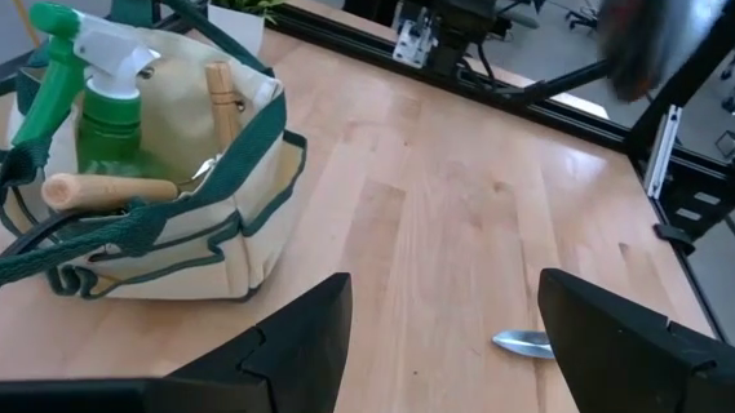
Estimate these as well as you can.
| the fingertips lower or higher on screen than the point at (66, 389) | higher |
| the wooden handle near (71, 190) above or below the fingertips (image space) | above |
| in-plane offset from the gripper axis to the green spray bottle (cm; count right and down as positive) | -17.4, -6.2 |
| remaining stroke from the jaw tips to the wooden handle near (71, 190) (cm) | 7.0 |
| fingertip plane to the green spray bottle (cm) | 13.8 |
